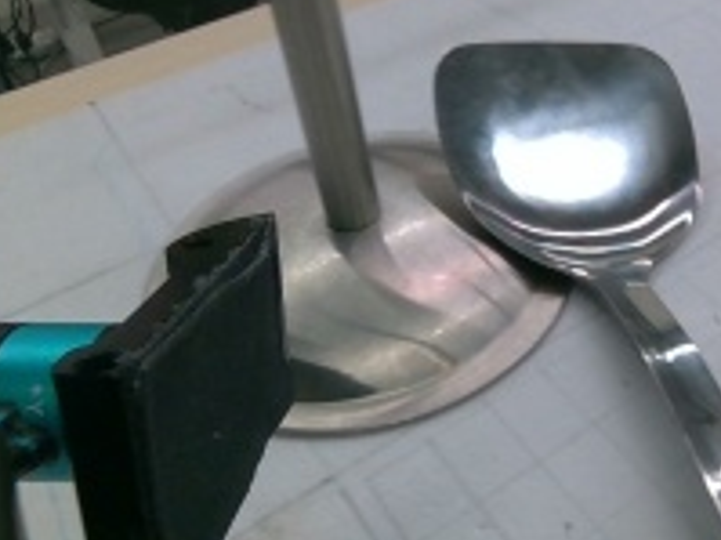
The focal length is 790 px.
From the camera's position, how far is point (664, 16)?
0.372m

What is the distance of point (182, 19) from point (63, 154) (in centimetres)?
85.5

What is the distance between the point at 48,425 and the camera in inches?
3.20

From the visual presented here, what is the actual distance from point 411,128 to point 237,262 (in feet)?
0.834

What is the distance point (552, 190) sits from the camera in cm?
25.7

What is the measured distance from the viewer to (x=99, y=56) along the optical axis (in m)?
1.811

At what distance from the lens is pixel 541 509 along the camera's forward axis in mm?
199

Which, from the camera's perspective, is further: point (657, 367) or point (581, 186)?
point (581, 186)

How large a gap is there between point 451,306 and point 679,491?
0.090 m

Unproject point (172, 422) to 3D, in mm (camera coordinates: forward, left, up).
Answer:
(76, 17, -14)

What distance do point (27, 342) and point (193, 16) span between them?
114.6 cm

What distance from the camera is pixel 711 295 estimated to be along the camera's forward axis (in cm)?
23.7

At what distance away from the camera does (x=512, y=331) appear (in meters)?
0.241

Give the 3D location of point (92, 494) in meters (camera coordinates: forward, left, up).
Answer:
(0.074, 0.023, -0.019)

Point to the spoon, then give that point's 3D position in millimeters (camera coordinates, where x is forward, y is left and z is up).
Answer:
(563, 154), at (261, -70, 40)

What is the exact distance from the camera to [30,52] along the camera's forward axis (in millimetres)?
1929

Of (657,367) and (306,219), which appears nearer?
(657,367)
